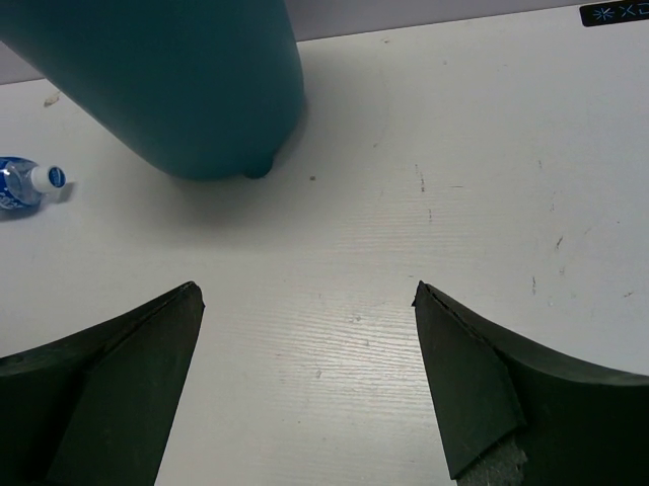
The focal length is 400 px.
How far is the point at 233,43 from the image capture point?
298 mm

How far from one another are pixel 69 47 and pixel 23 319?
1.033 ft

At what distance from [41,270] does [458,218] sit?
461mm

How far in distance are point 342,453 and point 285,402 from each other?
5.9 centimetres

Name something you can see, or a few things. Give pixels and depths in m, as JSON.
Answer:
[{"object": "blue label", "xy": [7, 189], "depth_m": 0.461}]

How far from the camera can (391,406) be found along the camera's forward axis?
30.2 cm

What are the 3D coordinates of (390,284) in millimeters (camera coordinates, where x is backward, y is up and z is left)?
(-345, -30, -57)

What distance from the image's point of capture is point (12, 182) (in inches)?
18.15

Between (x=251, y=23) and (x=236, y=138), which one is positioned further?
(x=236, y=138)

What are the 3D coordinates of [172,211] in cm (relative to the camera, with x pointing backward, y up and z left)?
(-44.2, 4.3, 17.0)

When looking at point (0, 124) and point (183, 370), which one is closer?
point (183, 370)

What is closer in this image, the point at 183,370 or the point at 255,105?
the point at 183,370

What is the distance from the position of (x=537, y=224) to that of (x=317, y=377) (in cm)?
22.6

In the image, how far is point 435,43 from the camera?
1.496 feet

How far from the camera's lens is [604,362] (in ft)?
0.916

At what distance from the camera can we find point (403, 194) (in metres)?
0.380

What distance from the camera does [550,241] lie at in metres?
0.326

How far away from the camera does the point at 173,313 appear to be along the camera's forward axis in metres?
0.122
